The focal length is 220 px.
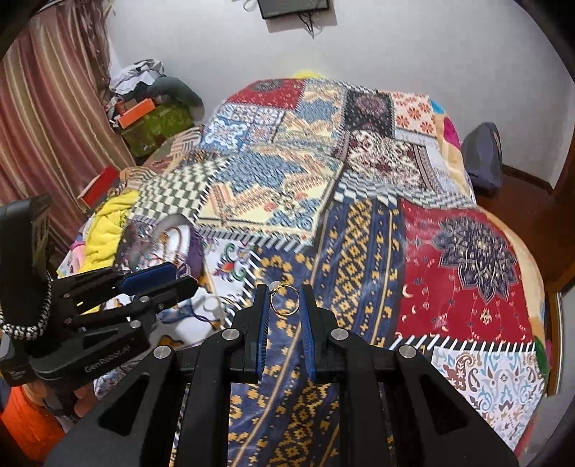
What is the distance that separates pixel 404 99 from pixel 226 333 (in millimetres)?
740

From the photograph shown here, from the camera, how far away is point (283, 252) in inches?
8.95

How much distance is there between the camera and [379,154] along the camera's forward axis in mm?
452

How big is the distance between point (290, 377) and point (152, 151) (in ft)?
5.787

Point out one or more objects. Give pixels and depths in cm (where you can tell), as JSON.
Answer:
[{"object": "dark bag", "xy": [482, 154]}, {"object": "striped curtain", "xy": [43, 119]}, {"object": "thin gold ring", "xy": [283, 301]}, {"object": "box", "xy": [179, 240], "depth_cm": 25.2}]

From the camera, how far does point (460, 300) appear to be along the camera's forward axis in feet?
0.425

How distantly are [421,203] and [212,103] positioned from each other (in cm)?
170.4

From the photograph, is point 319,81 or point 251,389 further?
point 319,81

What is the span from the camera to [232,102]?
0.598 metres

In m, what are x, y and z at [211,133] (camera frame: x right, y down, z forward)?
(-0.192, -0.288, 0.546)

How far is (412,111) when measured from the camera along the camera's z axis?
0.467 metres

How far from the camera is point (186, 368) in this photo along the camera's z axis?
0.062 metres

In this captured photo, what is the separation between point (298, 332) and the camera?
7.46 inches

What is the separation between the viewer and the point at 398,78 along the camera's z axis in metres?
0.912

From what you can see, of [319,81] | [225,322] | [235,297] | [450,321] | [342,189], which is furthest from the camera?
[319,81]

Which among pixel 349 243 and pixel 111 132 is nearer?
pixel 349 243

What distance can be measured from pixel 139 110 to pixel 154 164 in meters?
0.616

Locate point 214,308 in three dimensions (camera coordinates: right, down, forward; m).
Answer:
(-0.068, 0.073, 0.213)
